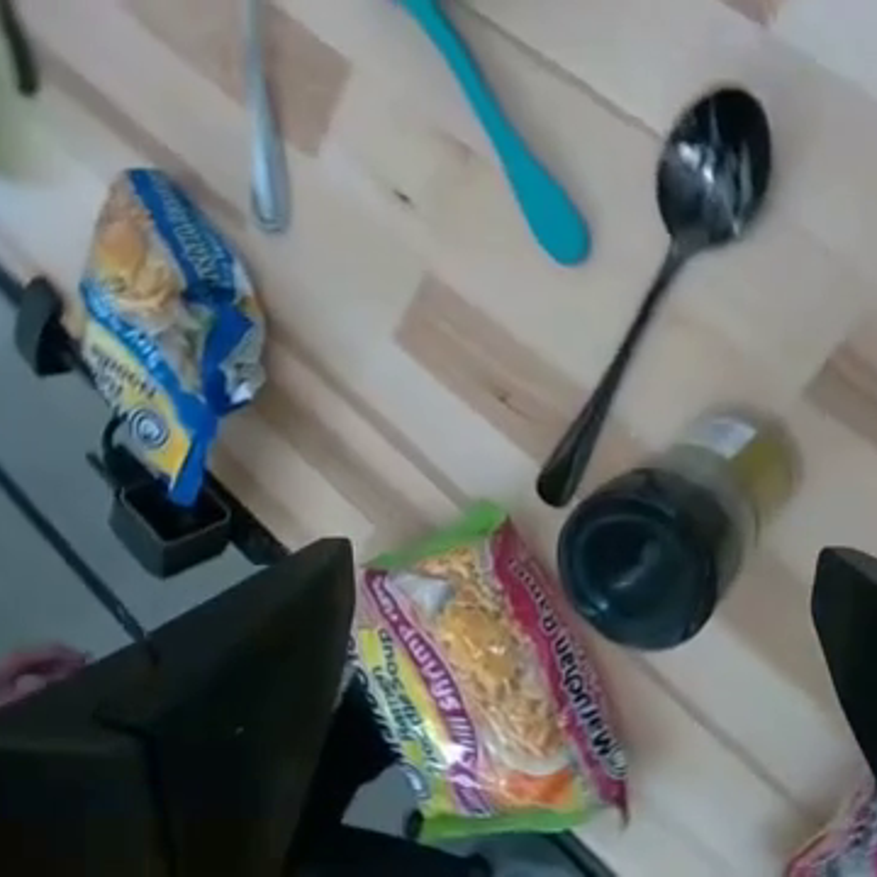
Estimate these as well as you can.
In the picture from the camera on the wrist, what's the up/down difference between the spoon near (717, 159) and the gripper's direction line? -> 0.052 m up.
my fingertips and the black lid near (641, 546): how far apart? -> 0.093 m.
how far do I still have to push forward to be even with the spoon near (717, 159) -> 0.167 m.
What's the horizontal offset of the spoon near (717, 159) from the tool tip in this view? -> 0.053 m right.
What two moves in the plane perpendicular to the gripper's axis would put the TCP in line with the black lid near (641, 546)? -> 0.021 m right, 0.038 m down.
